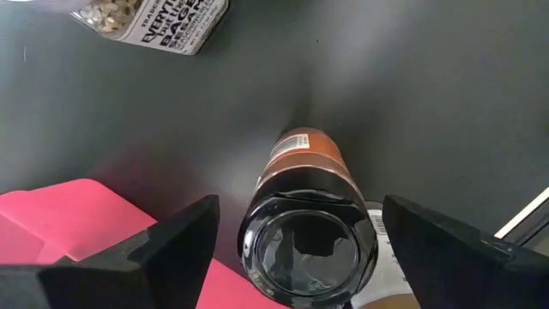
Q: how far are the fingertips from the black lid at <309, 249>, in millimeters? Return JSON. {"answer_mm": 27}
